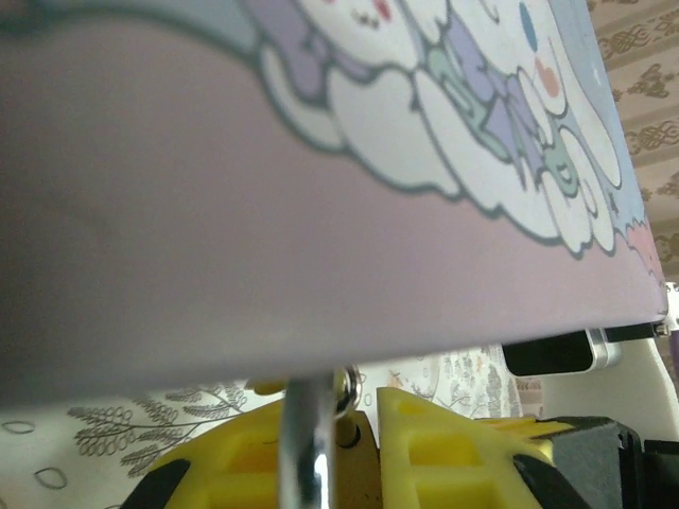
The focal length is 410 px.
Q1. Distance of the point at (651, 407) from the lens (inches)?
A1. 6.0 in

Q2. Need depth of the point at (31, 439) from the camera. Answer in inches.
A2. 3.1 in

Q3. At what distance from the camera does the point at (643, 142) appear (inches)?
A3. 20.6 in

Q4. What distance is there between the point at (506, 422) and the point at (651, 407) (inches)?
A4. 2.4 in

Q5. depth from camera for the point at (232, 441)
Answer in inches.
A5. 2.7 in

